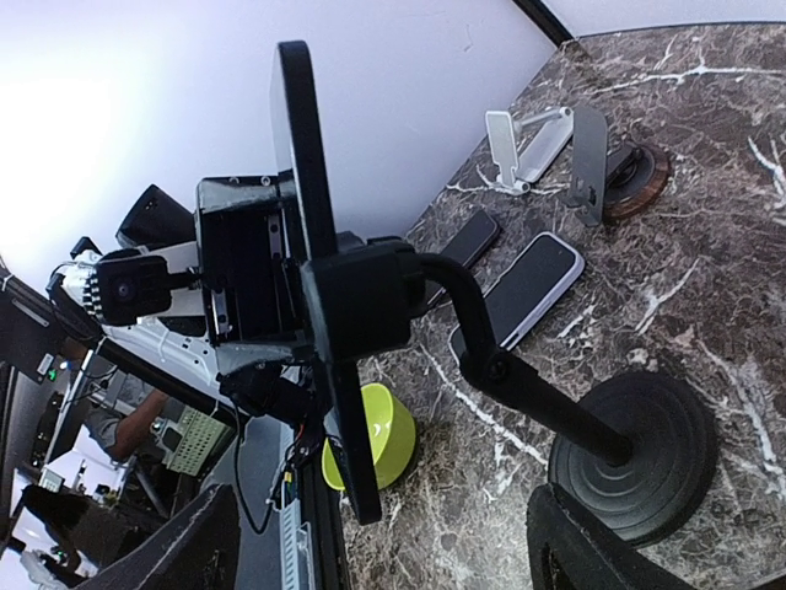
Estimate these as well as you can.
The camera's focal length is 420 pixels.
what's the side-to-side gap from the fingers to the phone located at (549, 264)
Answer in cm.
14.9cm to the right
In the direction the gripper is pointing, how far off is the phone located at (549, 264)? Answer in cm.
~27.4cm
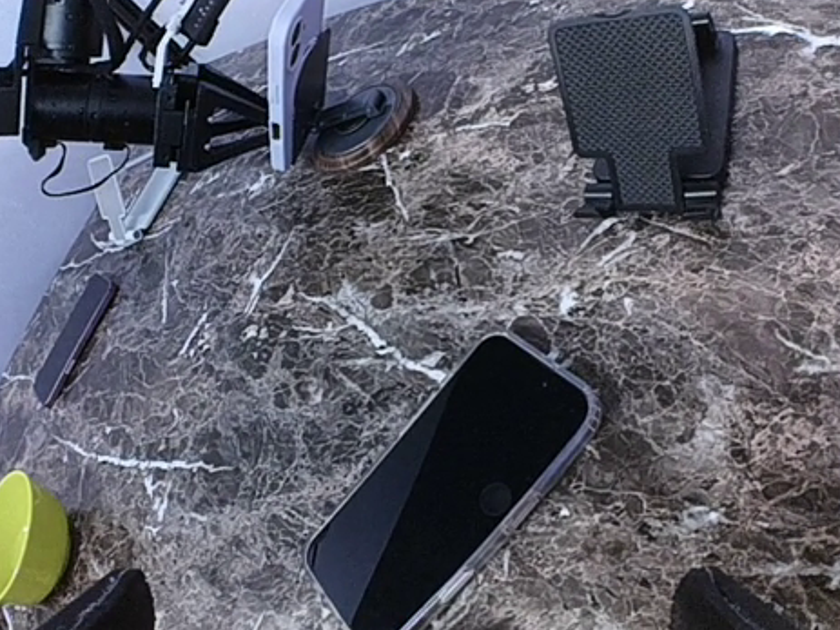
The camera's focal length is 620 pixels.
what's the side-to-side gap from the fingers to the phone located at (507, 423)
Answer in cm.
4.0cm to the right
In the direction the gripper is pointing, how far off is the phone located at (507, 423)? Answer in cm.
~15.0cm
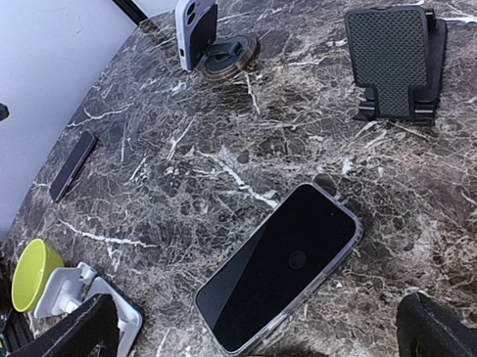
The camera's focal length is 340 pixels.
what's the side-to-side gap from the fingers to the round stand located at (220, 66)
Answer in cm.
5.1cm to the left
In the direction the gripper is pointing, how far off is the round stand located at (220, 66)? Answer in cm.
~39.5cm
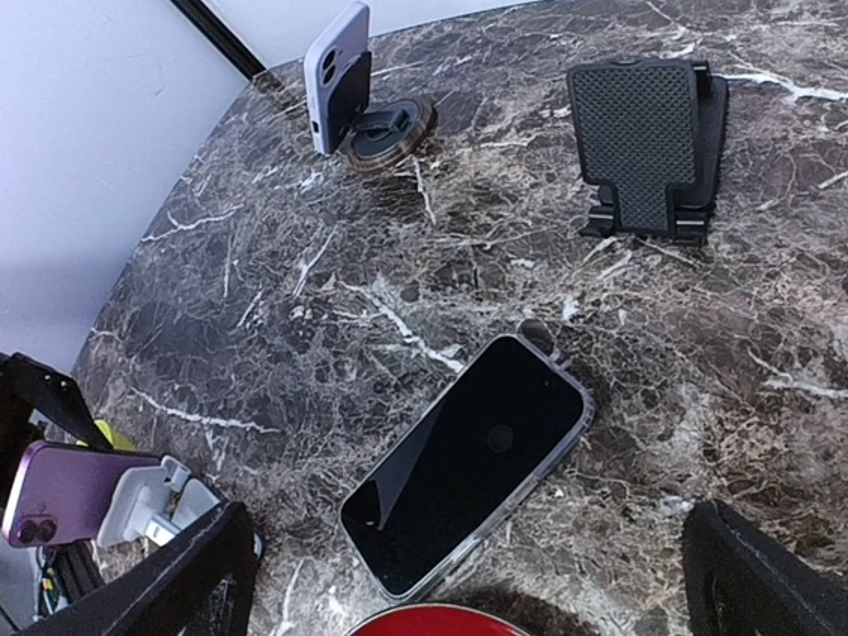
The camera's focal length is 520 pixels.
what's the side-to-side gap from the fingers to the round stand located at (388, 133)
Answer in cm.
7.2cm to the left
In the direction the gripper is pointing, how far off is the round stand located at (388, 133)? Answer in cm.
~39.1cm
